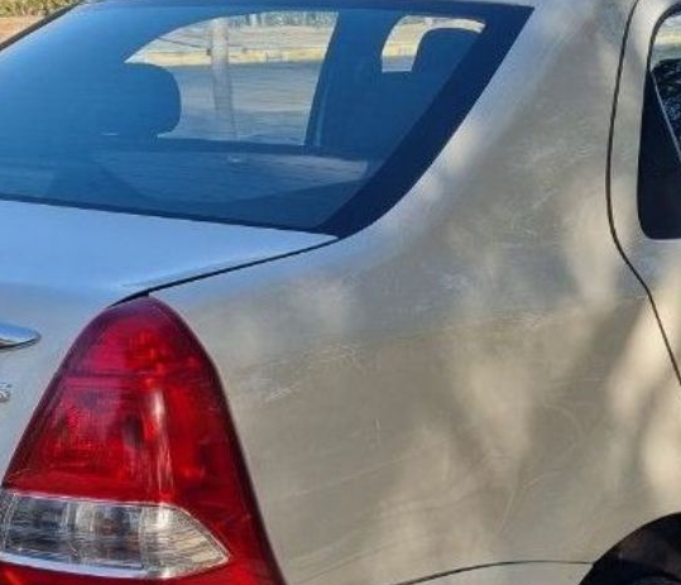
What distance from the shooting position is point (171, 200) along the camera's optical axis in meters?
2.62

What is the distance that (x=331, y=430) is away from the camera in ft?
7.06

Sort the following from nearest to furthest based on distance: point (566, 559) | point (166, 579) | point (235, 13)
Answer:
point (166, 579) < point (566, 559) < point (235, 13)

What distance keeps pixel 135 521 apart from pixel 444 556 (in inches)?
18.3

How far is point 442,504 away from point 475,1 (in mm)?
1035

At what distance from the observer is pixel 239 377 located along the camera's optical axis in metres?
2.08

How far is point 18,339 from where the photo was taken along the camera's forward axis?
209 centimetres

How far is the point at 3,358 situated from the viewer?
2.10m

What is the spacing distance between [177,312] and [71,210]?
1.85 feet

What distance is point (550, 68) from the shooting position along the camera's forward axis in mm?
2694

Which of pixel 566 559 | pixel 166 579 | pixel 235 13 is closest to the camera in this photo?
pixel 166 579

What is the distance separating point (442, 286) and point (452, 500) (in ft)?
1.02

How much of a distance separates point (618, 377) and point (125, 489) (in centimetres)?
88

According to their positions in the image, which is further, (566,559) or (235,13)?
(235,13)

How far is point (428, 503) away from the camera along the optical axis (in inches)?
88.3

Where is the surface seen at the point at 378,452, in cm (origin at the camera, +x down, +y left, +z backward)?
(22, -5, -219)

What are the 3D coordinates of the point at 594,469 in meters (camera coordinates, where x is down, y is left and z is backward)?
(0.27, -0.39, -2.50)

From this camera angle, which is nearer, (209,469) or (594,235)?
(209,469)

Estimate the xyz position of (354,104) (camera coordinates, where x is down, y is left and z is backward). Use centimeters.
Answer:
(-32, -2, -286)

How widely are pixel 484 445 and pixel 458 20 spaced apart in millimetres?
887

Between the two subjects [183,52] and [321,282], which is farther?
[183,52]

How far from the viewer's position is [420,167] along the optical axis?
8.19 feet

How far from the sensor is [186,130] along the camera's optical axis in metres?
3.09
